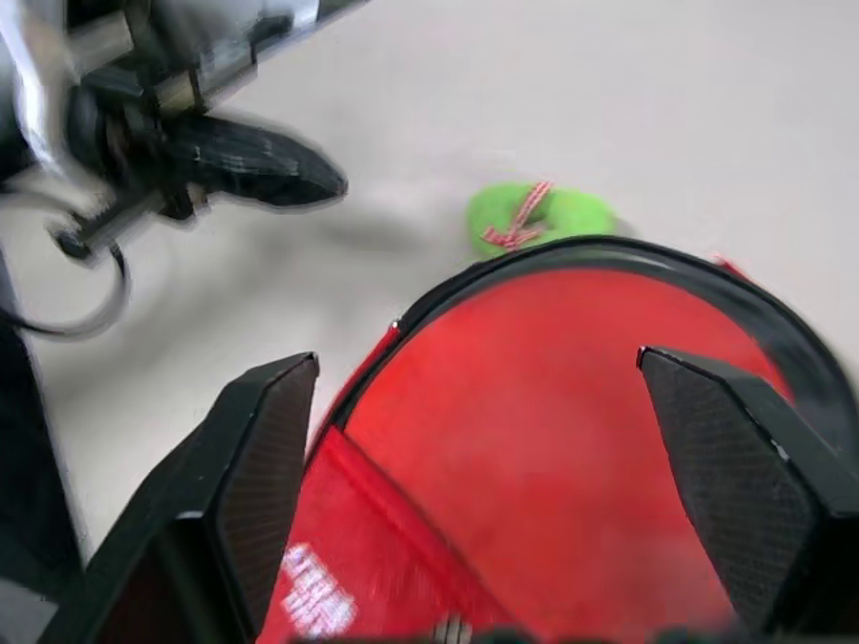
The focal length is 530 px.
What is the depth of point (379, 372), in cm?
22.5
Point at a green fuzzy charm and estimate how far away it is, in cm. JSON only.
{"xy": [561, 213], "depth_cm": 28.0}
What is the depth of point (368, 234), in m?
0.318
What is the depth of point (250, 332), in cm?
29.4
